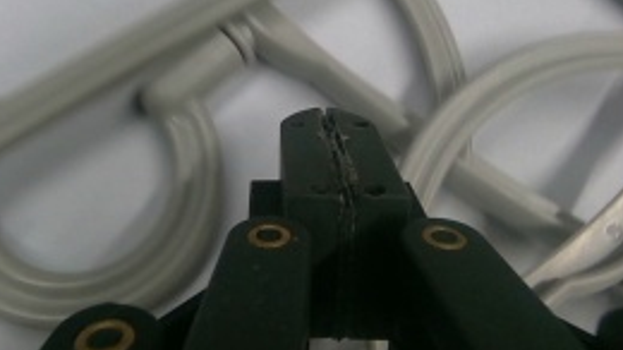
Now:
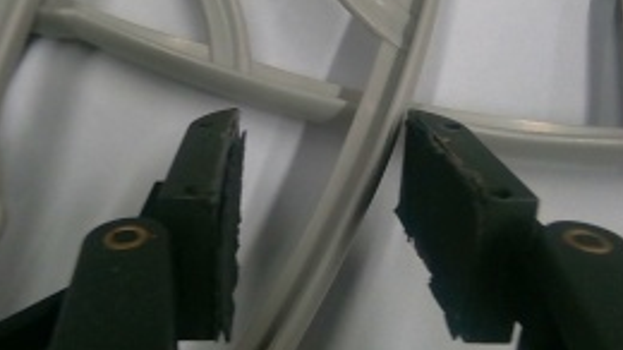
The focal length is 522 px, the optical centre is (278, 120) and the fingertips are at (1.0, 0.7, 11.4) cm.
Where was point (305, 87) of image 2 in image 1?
[509, 187]
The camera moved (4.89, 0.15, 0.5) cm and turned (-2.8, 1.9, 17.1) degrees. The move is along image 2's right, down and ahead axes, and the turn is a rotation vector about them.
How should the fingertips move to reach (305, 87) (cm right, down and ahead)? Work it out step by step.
Same point in image 1: (509, 187)
Lens distortion: small
Corrected for the turn = (509, 187) rotated by (2.8, -1.9, -17.1) degrees = (494, 94)
Disparity in x = 494 − 305 = 189 px
Pixels from centre = 494 − 278 = 216 px
Depth = (focal length × move right − pixels from centre × move ahead) ÷ disparity = (522 × 4.89 − 216 × 0.5) ÷ 189 = (2552.58 − 108) ÷ 189 = 2444.58 ÷ 189 = 12.9 cm
Right of the camera = (x − centre x) × depth ÷ focal length = (305 − 278) × 12.9 ÷ 522 = 0.7 cm
Down from the camera = (y − centre y) × depth ÷ focal length = (87 − 120) × 12.9 ÷ 522 = -0.8 cm
From the fingertips = (right, down, depth) − fingertips = (0.7, -0.8, 12.9) − (1.0, 0.7, 11.4) = (-0.3, -1.5, 1.5) cm
Would closing now pinch that exact spot? no
